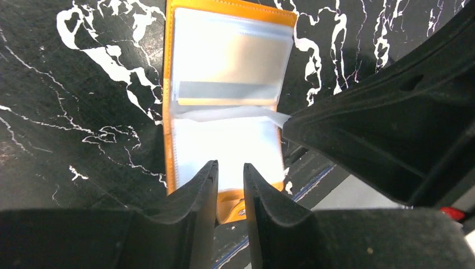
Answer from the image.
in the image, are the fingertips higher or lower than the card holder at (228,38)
Lower.
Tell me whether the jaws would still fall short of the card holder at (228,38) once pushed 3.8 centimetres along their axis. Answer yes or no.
Yes.
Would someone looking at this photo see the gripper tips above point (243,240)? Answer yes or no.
Yes.
